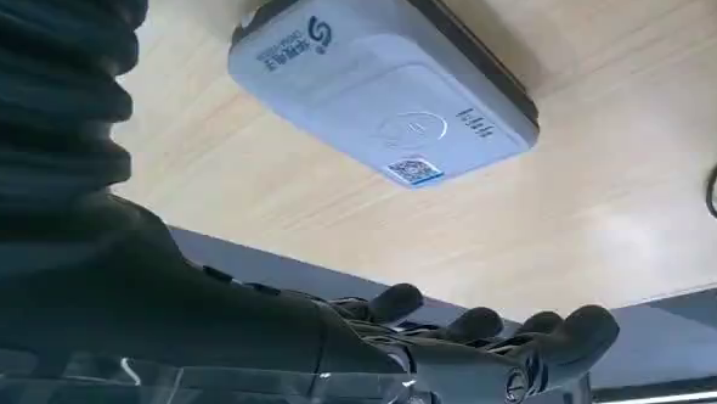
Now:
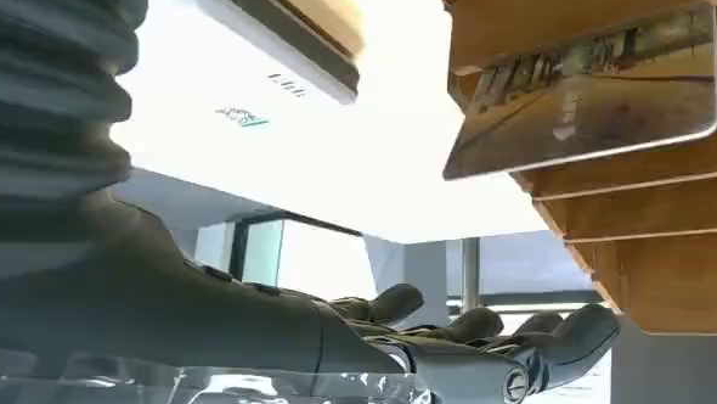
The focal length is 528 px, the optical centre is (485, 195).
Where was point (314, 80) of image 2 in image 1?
[504, 112]
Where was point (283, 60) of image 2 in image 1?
[478, 92]
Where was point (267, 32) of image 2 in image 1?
[465, 61]
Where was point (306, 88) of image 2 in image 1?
[494, 123]
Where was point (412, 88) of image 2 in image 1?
[586, 126]
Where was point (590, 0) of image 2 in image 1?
out of view
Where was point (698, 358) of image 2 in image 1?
out of view
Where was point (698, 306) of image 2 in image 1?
out of view
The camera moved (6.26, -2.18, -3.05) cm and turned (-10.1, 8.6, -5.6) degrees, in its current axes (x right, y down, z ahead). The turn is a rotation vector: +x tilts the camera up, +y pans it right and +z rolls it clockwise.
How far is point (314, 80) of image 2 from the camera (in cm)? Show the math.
In image 1: (504, 112)
Lens distortion: small
With the camera's turn undone = (504, 112) rotated by (10.1, -8.6, 5.6) degrees = (437, 11)
Shift in x = 437 - 314 = 123 px
Pixels from centre = 437 - 485 = -48 px
Depth = (focal length × move right - pixels from centre × move ahead) / shift = (528 × 6.26 - (-48) × (-3.05)) / 123 = (3305.28 - 146.4) / 123 = 3158.88 / 123 = 25.7 cm
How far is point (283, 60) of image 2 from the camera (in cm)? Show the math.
In image 1: (478, 92)
Lens distortion: small
With the camera's turn undone = (478, 92) rotated by (10.1, -8.6, 5.6) degrees = (411, -15)
Shift in x = 411 - 283 = 128 px
Pixels from centre = 411 - 485 = -74 px
Depth = (focal length × move right - pixels from centre × move ahead) / shift = (528 × 6.26 - (-74) × (-3.05)) / 128 = (3305.28 - 225.7) / 128 = 3079.58 / 128 = 24.1 cm
